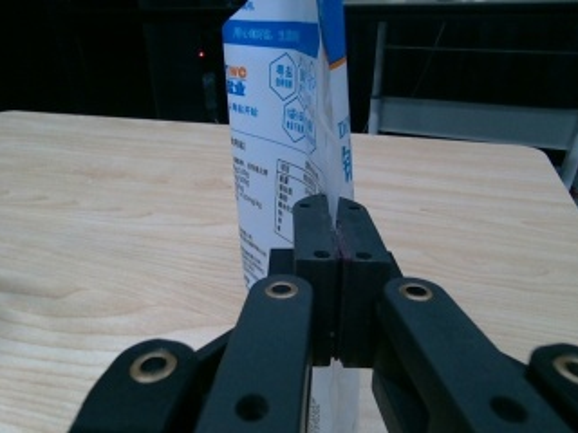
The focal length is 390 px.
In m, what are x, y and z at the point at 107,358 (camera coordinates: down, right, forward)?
(0.074, -0.095, 0.205)

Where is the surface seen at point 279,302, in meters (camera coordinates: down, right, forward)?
(0.015, -0.002, 0.070)

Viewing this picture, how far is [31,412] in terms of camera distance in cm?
18.0

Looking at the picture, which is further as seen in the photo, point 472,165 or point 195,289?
point 472,165

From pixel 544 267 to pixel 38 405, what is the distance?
0.295 metres

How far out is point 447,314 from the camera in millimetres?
66

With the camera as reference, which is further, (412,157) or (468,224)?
(412,157)

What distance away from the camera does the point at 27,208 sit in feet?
1.159

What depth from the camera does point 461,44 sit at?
56.79 inches

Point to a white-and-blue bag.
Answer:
(288,136)

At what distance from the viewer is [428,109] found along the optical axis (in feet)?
4.966

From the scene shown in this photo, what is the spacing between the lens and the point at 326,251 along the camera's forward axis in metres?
0.083

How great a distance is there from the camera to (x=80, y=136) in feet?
1.712

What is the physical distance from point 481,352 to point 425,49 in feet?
5.317

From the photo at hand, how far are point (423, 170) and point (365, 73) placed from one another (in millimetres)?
1337

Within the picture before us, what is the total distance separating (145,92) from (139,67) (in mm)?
92

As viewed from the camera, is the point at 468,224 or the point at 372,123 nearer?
the point at 468,224

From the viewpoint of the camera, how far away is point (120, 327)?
0.223m
